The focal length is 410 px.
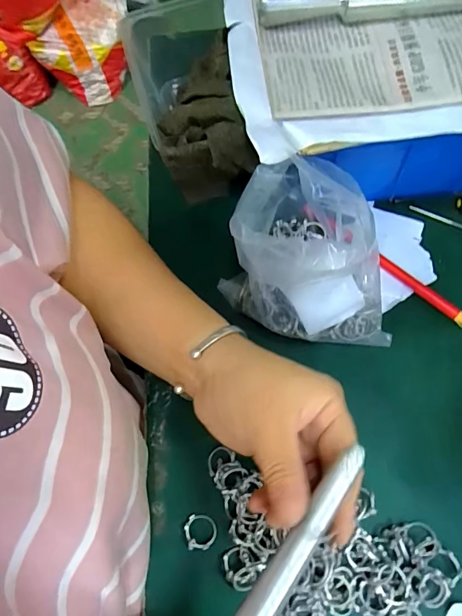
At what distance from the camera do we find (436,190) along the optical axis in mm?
358

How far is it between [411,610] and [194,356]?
0.697ft

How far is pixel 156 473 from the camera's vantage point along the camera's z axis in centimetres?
29.8

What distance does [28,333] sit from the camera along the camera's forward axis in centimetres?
19.0

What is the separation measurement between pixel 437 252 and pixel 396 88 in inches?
5.08

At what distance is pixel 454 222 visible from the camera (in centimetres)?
34.8

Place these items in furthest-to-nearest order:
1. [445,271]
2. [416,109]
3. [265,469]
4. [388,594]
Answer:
[445,271]
[416,109]
[388,594]
[265,469]

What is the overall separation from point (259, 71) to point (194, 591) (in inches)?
14.28

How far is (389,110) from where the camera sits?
28.1 cm

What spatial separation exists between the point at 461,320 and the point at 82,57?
4.994 ft

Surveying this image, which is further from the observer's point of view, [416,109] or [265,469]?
[416,109]

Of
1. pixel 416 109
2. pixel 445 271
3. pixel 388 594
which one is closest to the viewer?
pixel 388 594

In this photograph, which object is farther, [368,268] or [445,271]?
[445,271]

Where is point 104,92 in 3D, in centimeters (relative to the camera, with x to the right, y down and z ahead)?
(-41.6, -70.4, 148.7)

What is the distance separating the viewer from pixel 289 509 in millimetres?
187

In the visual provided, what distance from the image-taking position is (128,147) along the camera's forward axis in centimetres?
142.8

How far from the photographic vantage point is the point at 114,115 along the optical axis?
1448mm

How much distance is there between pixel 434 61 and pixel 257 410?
0.261 m

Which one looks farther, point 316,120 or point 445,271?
point 445,271

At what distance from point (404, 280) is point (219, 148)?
0.179 m

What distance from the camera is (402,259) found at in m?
0.351

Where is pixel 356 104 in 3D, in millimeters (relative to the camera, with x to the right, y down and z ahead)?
(83, -129, 279)

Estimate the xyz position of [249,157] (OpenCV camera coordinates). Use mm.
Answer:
(16, -113, 336)
